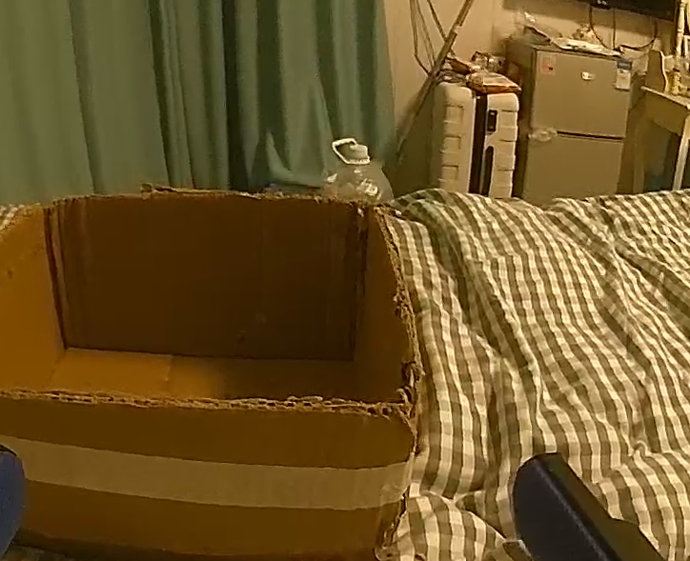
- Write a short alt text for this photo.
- An empty, open box sits by a checked bedspread in a room with green curtains.
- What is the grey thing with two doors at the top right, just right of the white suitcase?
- A small fridge
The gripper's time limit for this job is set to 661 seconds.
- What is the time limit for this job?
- 661 seconds
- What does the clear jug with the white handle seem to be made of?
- Clear plastic
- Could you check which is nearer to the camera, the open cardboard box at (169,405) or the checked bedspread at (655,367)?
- the open cardboard box
